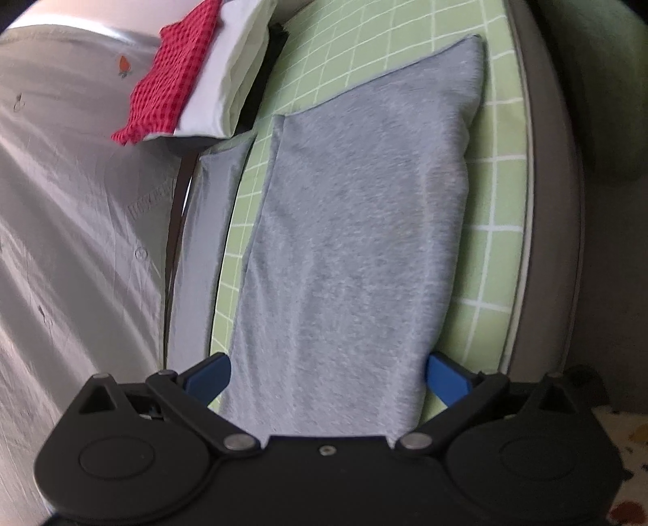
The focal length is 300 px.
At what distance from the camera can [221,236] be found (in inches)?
15.50

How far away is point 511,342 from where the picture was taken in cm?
11.8

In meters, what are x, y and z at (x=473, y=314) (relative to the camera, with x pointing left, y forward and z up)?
(-0.070, 0.135, -0.017)

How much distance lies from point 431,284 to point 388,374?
5.8 centimetres

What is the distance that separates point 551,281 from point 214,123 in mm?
365

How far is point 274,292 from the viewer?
26.3cm

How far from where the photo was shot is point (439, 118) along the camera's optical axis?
152 millimetres

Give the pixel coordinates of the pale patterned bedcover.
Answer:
(73, 211)

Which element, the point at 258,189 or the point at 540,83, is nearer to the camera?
the point at 540,83

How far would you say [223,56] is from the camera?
0.953 ft

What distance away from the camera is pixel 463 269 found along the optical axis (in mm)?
142

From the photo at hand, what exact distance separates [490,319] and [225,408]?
0.313 metres

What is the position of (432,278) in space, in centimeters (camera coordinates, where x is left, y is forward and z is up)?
(-5.1, 14.6, 0.0)

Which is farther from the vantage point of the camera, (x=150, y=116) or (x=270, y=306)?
(x=150, y=116)

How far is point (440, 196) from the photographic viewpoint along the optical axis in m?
0.147

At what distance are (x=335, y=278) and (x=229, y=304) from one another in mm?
189

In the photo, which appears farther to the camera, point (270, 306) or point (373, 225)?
point (270, 306)

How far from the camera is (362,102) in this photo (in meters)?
0.212
